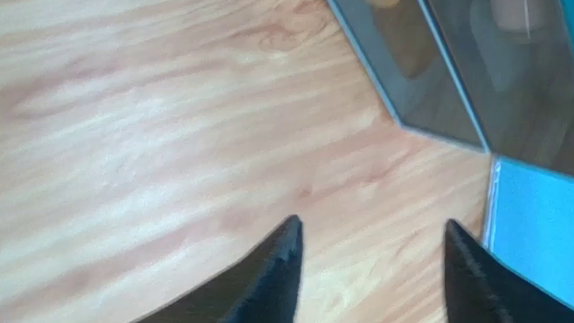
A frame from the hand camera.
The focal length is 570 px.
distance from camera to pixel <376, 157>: 39.2 centimetres.
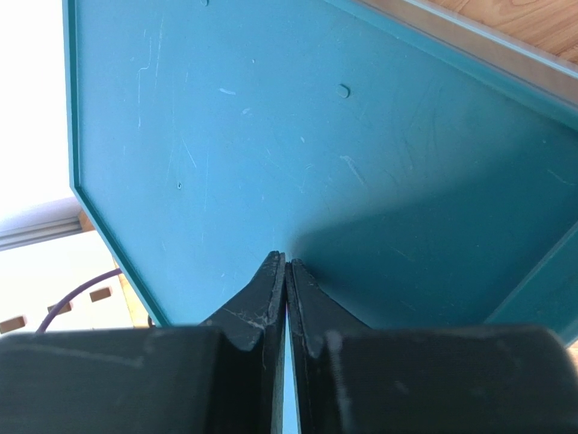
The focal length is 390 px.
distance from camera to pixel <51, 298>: 74.5 centimetres.
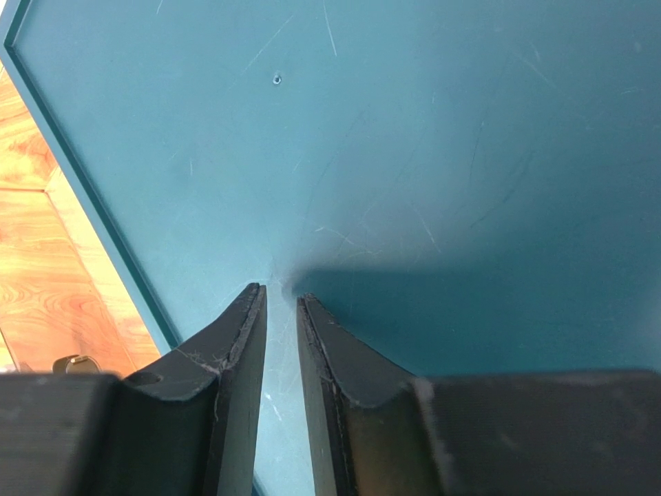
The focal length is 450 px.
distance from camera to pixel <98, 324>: 44.3 centimetres.
